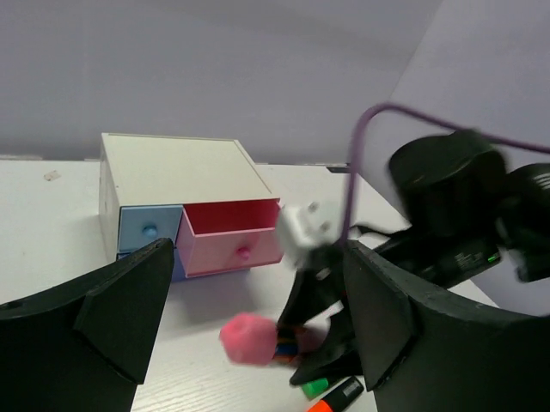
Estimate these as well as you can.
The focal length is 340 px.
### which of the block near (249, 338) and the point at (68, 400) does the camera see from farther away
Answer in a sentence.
Looking at the block near (249, 338) and the point at (68, 400), the one further back is the block near (249, 338).

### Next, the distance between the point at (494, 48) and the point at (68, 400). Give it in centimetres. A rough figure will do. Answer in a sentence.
The segment joining the point at (494, 48) and the point at (68, 400) has a length of 99 cm.

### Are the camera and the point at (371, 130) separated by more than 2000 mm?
No.

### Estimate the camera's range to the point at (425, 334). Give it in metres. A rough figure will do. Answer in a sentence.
The estimated depth of the point at (425, 334) from the camera is 0.07 m.

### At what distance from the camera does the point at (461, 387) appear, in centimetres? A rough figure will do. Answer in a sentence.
The distance between the lens and the point at (461, 387) is 6 cm.

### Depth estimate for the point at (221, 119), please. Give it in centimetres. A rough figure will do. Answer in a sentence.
The point at (221, 119) is at a depth of 82 cm.

